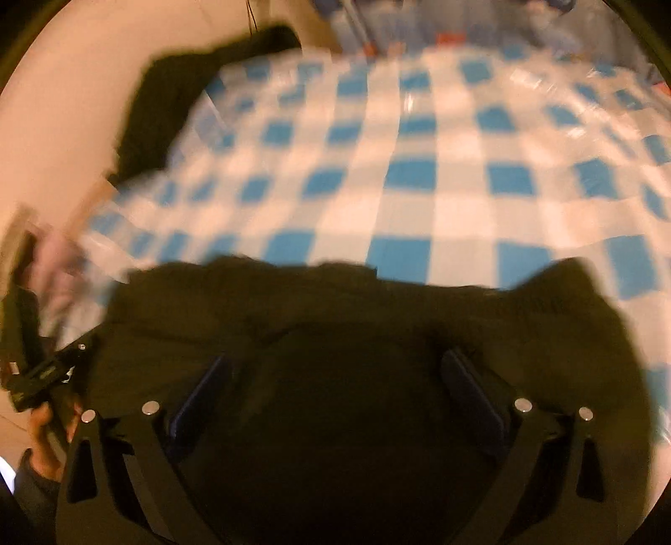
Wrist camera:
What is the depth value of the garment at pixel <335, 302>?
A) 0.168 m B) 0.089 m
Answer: A
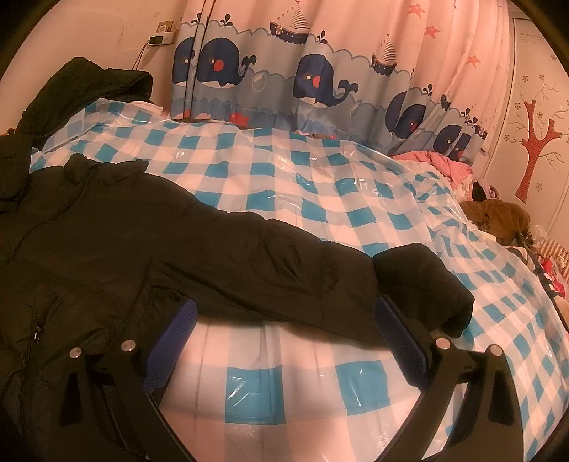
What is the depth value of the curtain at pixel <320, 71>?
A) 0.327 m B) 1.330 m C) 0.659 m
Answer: C
